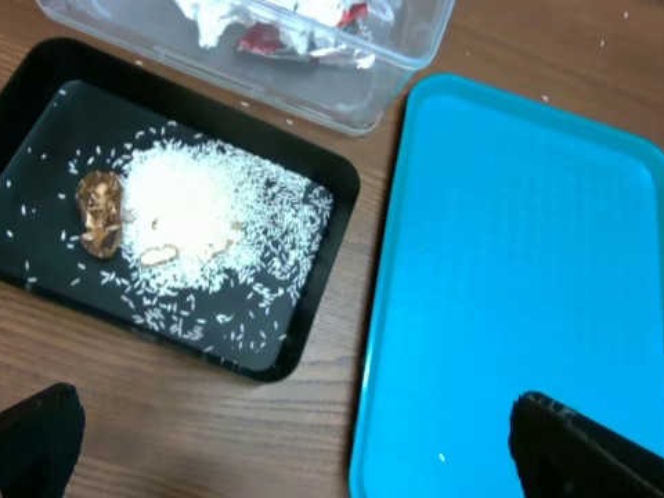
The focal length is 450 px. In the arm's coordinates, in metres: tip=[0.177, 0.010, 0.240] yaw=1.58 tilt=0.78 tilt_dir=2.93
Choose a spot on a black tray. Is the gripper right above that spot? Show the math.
Black tray: at (78, 98)
Where the gripper would land: (223, 395)
Error right in the picture ≈ -0.132 m
Error up in the picture ≈ 0.230 m
Picture right, in the arm's axes = (cos(yaw), sin(yaw)) = (cos(1.58), sin(1.58)) = (-0.009, 1.000)
Picture up, in the arm's axes = (-sin(yaw), cos(yaw)) = (-1.000, -0.009)
Move = error right × picture right + error up × picture up = -0.132 × (-0.009, 1.000) + 0.230 × (-1.000, -0.009) = (-0.229, -0.134) m
Goal = tip + move = (0.177, 0.010) + (-0.229, -0.134) = (-0.052, -0.124) m
Length of the move = √((-0.229)² + (-0.134)²) = 0.265 m
Lined up (within 0.02 m)? 0.265 ≥ 0.02, so no
